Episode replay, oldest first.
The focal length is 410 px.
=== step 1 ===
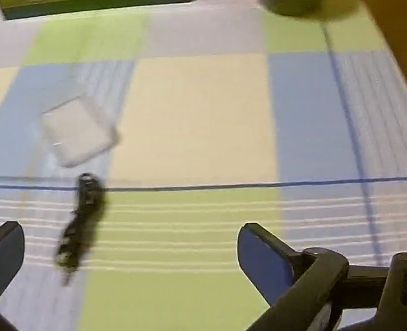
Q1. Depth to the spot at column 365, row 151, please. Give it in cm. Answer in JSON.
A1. {"value_cm": 36.3}

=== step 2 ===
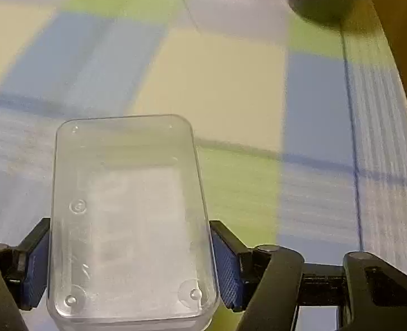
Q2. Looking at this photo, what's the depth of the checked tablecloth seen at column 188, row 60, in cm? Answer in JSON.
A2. {"value_cm": 44.5}

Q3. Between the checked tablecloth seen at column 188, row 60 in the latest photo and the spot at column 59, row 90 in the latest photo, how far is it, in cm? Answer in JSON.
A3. {"value_cm": 14.3}

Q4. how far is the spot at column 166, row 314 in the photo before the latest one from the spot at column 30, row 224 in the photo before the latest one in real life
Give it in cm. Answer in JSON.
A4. {"value_cm": 14.1}

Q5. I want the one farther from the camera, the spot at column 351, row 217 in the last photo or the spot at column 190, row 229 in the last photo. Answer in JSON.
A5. {"value": "spot at column 351, row 217 in the last photo"}

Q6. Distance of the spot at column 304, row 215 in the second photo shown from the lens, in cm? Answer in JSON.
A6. {"value_cm": 34.0}

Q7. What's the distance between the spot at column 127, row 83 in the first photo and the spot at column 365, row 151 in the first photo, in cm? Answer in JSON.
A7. {"value_cm": 25.0}

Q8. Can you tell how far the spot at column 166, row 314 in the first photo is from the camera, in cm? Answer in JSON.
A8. {"value_cm": 28.5}

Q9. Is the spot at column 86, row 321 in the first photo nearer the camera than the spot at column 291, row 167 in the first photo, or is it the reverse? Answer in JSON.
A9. {"value": "spot at column 86, row 321 in the first photo"}

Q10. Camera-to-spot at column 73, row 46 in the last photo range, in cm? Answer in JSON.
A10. {"value_cm": 44.1}

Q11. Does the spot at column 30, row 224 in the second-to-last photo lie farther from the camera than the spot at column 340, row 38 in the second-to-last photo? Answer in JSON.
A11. {"value": false}

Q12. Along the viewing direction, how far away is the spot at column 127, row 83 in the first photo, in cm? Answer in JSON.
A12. {"value_cm": 43.2}

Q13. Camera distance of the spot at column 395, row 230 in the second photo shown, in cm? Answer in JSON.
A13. {"value_cm": 34.0}

